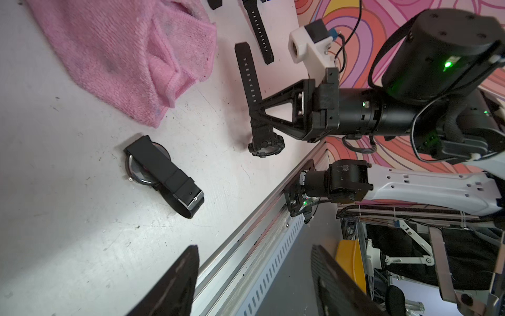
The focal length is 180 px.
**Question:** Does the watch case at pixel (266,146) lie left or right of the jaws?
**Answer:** Right

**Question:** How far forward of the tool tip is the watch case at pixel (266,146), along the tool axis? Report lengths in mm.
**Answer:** 177 millimetres

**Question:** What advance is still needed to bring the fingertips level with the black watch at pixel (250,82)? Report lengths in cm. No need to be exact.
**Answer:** 21 centimetres

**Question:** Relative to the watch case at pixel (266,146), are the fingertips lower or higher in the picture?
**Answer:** Lower

